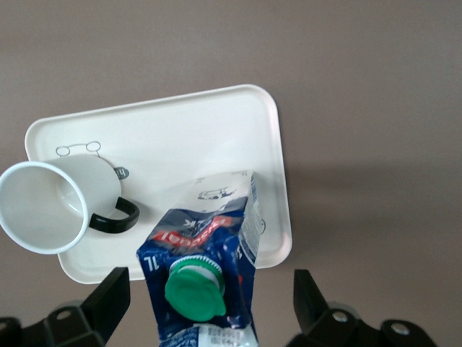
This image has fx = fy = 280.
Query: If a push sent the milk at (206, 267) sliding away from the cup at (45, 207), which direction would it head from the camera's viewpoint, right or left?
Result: right
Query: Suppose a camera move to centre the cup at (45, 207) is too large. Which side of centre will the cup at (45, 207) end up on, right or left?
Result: right
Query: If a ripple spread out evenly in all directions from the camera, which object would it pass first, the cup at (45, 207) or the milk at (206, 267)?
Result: the milk
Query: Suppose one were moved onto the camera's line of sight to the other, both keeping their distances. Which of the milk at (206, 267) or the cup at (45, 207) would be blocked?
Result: the cup
